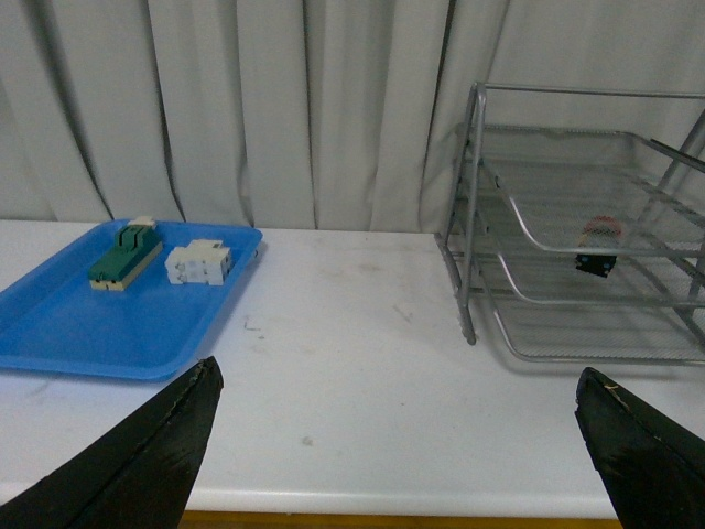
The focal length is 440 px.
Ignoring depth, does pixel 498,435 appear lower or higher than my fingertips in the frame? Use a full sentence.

Pixel 498,435 is lower in the frame.

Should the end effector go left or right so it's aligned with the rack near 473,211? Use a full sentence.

To grasp the rack near 473,211, the jaws have to slide right.

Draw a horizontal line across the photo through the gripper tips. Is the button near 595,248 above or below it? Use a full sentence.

The button near 595,248 appears above the gripper tips in the photo.

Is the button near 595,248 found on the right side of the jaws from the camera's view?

Yes.

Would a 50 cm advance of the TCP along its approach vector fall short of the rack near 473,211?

No.

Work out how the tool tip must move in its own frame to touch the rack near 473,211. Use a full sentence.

It's 12.9 cm to the right, 12.1 cm down and 38.8 cm forward.

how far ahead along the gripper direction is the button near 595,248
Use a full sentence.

The remaining forward travel before the fingers are even with the button near 595,248 is 25.8 cm.

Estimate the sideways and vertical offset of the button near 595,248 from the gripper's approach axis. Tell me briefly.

You'd move 20.1 cm to the right and 10.2 cm down.

